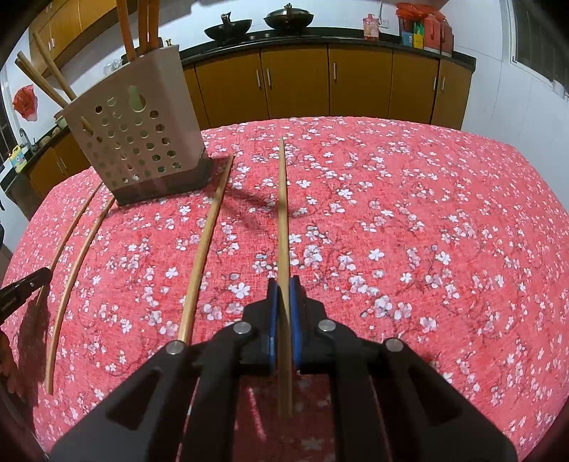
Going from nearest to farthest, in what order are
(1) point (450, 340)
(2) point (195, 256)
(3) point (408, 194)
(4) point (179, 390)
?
1. (4) point (179, 390)
2. (1) point (450, 340)
3. (2) point (195, 256)
4. (3) point (408, 194)

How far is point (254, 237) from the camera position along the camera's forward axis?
15.9 cm

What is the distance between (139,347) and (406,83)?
5.363 ft

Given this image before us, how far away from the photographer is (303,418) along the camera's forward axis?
8.0 centimetres

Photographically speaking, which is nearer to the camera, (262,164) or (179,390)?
(179,390)

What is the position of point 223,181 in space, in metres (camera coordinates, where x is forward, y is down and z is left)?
(0.206, -0.049, 0.059)

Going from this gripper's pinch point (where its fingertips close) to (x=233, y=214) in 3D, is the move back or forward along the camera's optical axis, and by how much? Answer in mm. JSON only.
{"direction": "forward", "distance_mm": 49}

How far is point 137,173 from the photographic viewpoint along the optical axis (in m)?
0.184

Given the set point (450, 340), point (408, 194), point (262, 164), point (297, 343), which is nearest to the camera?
point (297, 343)

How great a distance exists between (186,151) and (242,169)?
0.208 ft

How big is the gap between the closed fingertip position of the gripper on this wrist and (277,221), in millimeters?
59

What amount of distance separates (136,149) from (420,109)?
5.464ft

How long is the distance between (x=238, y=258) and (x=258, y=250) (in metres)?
0.014

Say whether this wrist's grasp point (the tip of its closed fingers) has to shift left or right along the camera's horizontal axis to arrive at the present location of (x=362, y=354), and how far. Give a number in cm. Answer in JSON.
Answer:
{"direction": "right", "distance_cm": 2.4}

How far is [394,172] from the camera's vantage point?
0.198 metres

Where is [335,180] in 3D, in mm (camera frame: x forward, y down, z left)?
(195, -47, -48)

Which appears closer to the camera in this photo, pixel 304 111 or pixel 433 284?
pixel 433 284

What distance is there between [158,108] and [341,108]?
132.6 centimetres

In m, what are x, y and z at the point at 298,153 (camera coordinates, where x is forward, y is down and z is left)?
(0.230, -0.086, -0.017)

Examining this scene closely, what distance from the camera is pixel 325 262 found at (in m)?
0.140

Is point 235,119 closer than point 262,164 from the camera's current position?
No

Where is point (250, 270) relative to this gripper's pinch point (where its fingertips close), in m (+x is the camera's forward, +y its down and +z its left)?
(0.013, -0.011, 0.023)

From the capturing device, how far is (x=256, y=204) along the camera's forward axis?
0.601 feet

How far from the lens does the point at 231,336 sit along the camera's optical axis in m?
0.069

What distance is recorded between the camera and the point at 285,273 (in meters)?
0.136

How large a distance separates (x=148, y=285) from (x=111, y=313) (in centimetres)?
4.4

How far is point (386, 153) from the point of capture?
0.223 m
